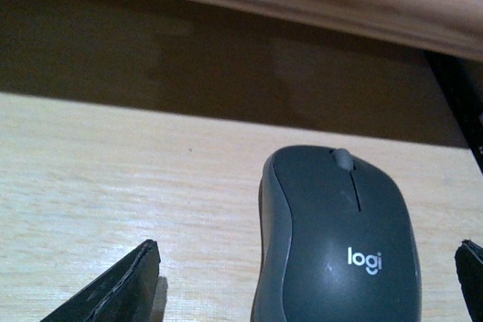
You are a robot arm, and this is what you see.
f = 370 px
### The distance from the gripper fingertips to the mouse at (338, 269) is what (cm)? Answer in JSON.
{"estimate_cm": 1.7}

